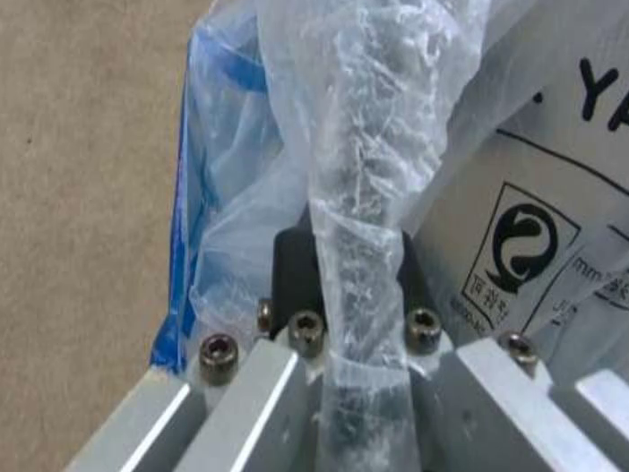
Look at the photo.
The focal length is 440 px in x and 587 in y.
Is the distance from the camera to the bag at (366, 77) smaller than the distance from the camera to the spot at (44, 104)? Answer yes or no.
Yes.
How far into the scene is the spot at (399, 3), counting from the camera, in centimetres?
10.4
the depth at the spot at (345, 249), in centimetres?
10.1
Can you tell how far the spot at (144, 256) is from the camera, in centimetres?
44.5
Which would the camera see as farther away: the spot at (485, 192) or the spot at (142, 344)?
spot at (142, 344)
What's the distance from my viewpoint to the spot at (488, 284), in centimetres?
23.8
Distance of the bag at (366, 77) relative to the spot at (345, 249), in centimetres?
3.1
How far does the spot at (399, 3) sit from the spot at (44, 104), in centimetres?
50.1
